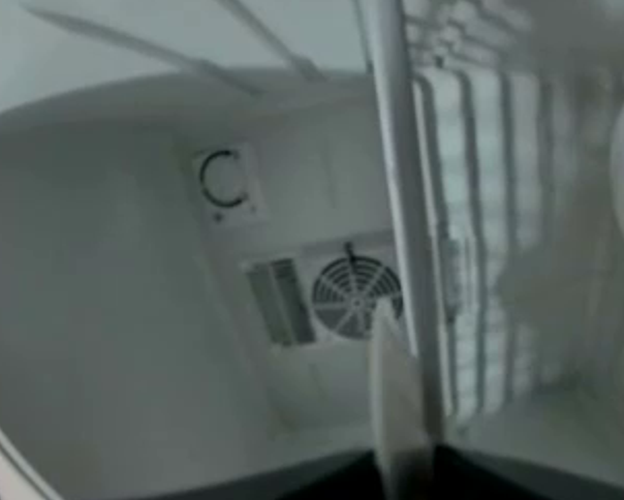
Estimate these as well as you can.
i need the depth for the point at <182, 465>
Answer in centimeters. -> 20.1
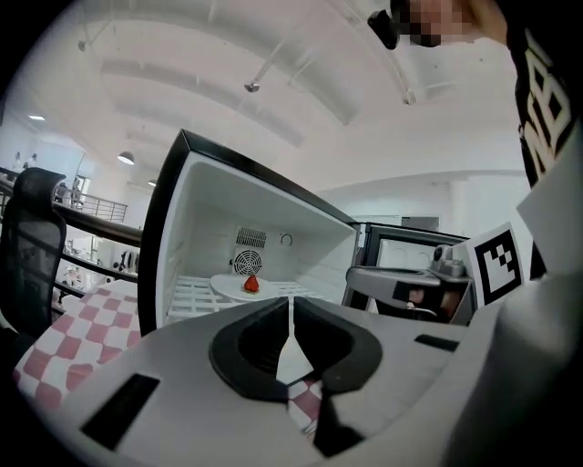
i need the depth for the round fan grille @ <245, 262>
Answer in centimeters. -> 36.0
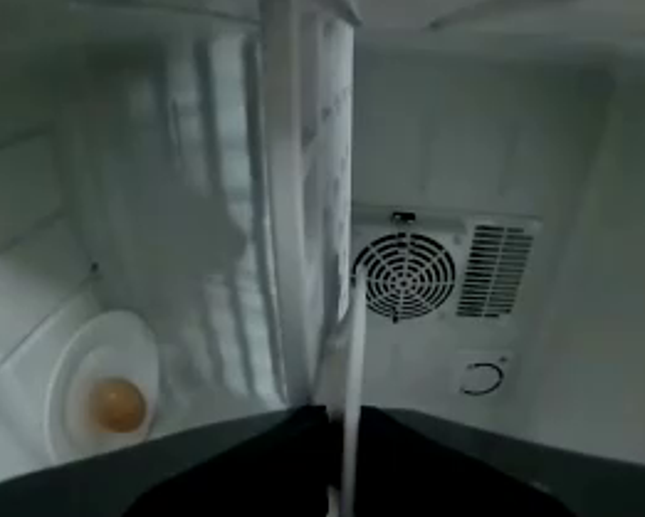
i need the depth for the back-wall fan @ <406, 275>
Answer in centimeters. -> 27.7
